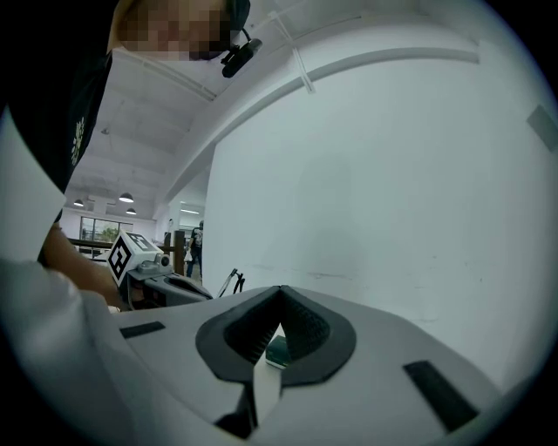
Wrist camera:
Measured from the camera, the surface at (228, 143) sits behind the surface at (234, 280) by 266 millimetres.
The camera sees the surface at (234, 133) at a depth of 953 millimetres.
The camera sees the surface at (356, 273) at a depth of 377 millimetres.
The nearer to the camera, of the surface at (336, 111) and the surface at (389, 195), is the surface at (389, 195).
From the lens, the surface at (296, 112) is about 605 millimetres away.
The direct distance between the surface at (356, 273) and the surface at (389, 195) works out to 272 millimetres.
